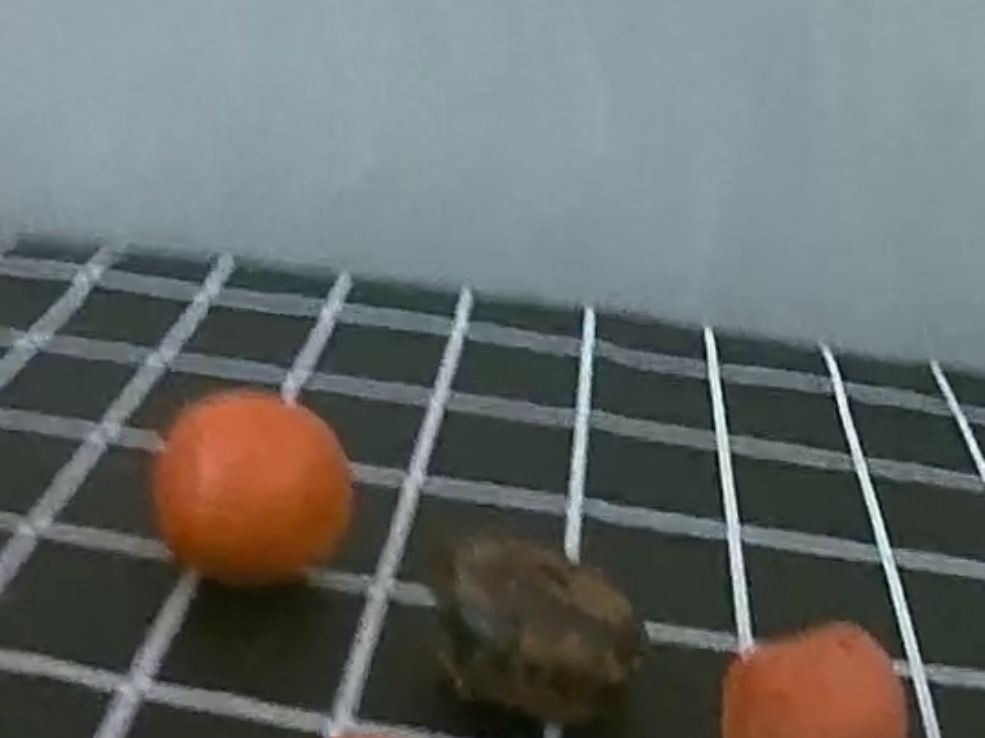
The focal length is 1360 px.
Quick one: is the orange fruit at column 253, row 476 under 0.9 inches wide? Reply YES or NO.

NO

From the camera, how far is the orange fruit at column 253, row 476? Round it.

Roughly 10 inches.

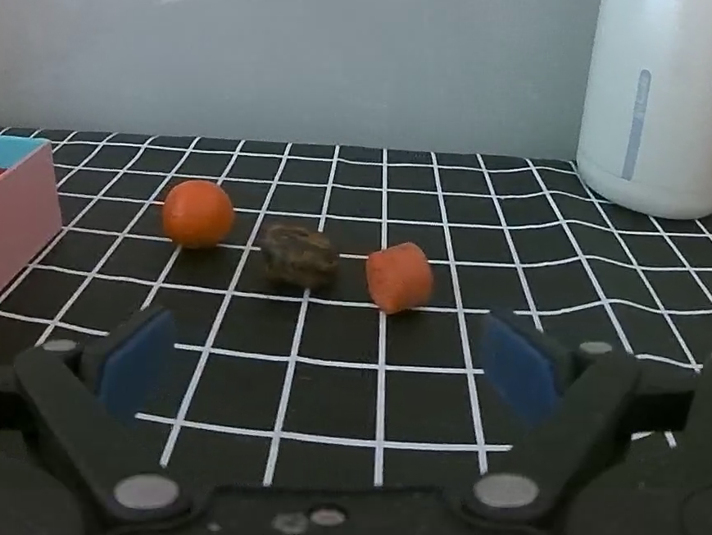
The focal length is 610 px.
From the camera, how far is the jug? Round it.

Roughly 14 inches.

